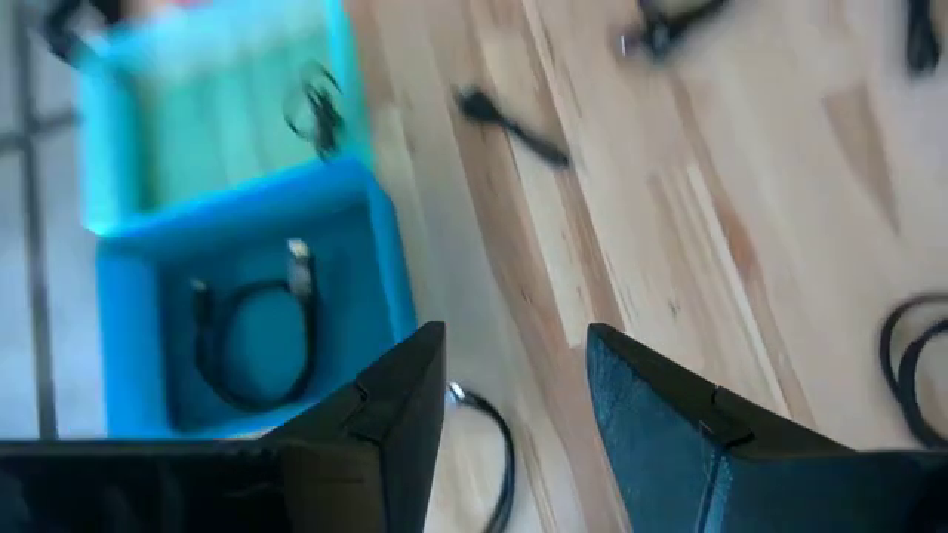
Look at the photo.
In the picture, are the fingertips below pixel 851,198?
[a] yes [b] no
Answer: [a]
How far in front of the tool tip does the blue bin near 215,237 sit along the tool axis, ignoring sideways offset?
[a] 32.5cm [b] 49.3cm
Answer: [a]
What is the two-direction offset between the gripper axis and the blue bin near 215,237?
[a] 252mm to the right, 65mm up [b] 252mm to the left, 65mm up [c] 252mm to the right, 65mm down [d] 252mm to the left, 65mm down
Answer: [d]
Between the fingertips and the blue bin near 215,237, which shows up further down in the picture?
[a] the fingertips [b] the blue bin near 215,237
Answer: [a]
